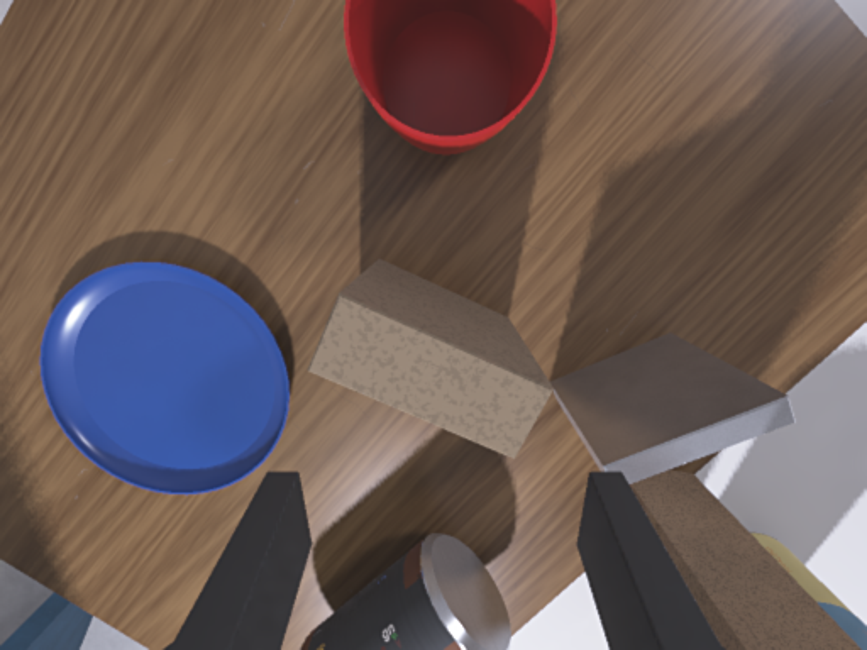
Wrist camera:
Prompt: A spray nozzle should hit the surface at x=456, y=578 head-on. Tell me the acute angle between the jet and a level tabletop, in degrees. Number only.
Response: 0

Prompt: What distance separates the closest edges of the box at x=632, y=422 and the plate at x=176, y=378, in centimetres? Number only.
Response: 14.9

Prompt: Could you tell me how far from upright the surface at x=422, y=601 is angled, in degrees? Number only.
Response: 38

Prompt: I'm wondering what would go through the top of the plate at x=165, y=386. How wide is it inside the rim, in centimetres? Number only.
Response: 13.7

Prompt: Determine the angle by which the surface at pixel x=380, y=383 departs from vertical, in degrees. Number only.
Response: 90

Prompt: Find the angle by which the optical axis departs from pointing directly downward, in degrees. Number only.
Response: 14

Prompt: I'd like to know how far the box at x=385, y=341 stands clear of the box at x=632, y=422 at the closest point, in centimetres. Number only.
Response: 3.9

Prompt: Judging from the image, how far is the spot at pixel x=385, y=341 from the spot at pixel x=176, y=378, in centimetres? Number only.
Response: 17.8

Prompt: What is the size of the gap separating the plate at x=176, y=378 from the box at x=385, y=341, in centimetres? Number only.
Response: 4.8

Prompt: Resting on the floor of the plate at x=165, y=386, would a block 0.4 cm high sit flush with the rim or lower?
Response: yes

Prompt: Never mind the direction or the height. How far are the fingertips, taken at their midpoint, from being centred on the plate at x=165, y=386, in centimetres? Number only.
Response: 15.8

